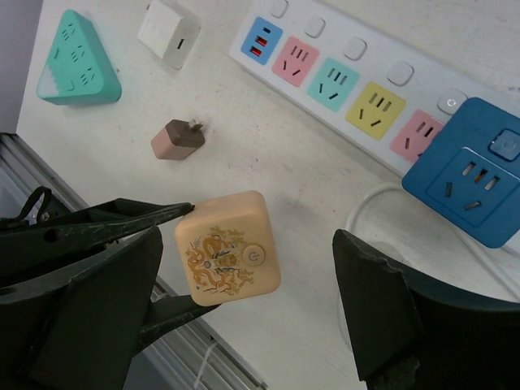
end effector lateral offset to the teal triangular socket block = Left by 25 centimeters
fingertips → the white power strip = 16 centimeters
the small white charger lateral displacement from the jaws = Left by 9 centimeters
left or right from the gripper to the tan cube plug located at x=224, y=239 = Left
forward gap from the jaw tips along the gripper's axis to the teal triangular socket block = 32 centimeters
